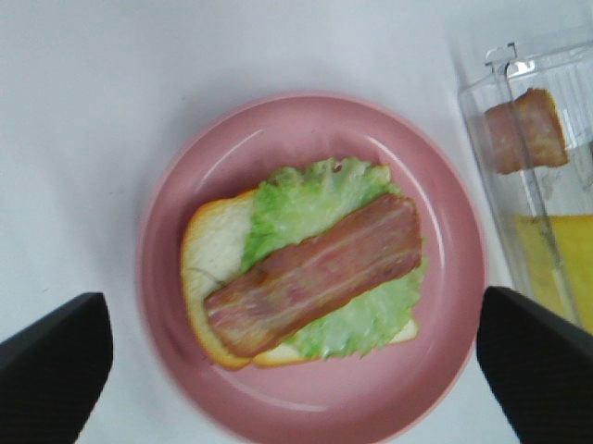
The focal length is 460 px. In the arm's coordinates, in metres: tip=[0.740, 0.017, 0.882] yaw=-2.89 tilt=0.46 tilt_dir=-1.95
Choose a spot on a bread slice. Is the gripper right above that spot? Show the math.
Bread slice: pixel (217, 230)
Spot straight below the gripper: (220, 260)
Offset right in the image: about -0.002 m
Offset up in the image: about 0.016 m
Image right, in the arm's axes = (cos(yaw), sin(yaw)) = (cos(-2.89), sin(-2.89)) = (-0.969, -0.249)
Image up, in the arm's axes = (-sin(yaw), cos(yaw)) = (0.249, -0.969)
Move = offset right * image right + offset up * image up = -0.002 * (-0.969, -0.249) + 0.016 * (0.249, -0.969) = (0.006, -0.015) m
New position = tip + move = (0.740, 0.017) + (0.006, -0.015) = (0.746, 0.002) m
Length of the move = sqrt(0.006^2 + (-0.015)^2) = 0.016 m
Lined up (within 0.02 m)? 0.016 < 0.02, so yes
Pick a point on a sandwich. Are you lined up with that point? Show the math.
Sandwich: pixel (303, 267)
Spot straight below the gripper: (220, 260)
Offset right in the image: about 0.043 m
Offset up in the image: about -0.004 m
Image right, in the arm's axes = (cos(yaw), sin(yaw)) = (cos(-2.89), sin(-2.89)) = (-0.969, -0.249)
Image up, in the arm's axes = (-sin(yaw), cos(yaw)) = (0.249, -0.969)
Move = offset right * image right + offset up * image up = 0.043 * (-0.969, -0.249) + (-0.004) * (0.249, -0.969) = (-0.043, -0.007) m
New position = tip + move = (0.740, 0.017) + (-0.043, -0.007) = (0.697, 0.010) m
Length of the move = sqrt((-0.043)^2 + (-0.007)^2) = 0.044 m
Lined up (within 0.02 m)? 0.044 >= 0.02, so no
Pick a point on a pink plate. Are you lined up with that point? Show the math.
Pink plate: pixel (350, 400)
Spot straight below the gripper: (220, 260)
Offset right in the image: about 0.082 m
Offset up in the image: about -0.088 m
Image right, in the arm's axes = (cos(yaw), sin(yaw)) = (cos(-2.89), sin(-2.89)) = (-0.969, -0.249)
Image up, in the arm's axes = (-sin(yaw), cos(yaw)) = (0.249, -0.969)
Move = offset right * image right + offset up * image up = 0.082 * (-0.969, -0.249) + (-0.088) * (0.249, -0.969) = (-0.101, 0.065) m
New position = tip + move = (0.740, 0.017) + (-0.101, 0.065) = (0.639, 0.082) m
Length of the move = sqrt((-0.101)^2 + 0.065^2) = 0.120 m
Lined up (within 0.02 m)? 0.120 >= 0.02, so no
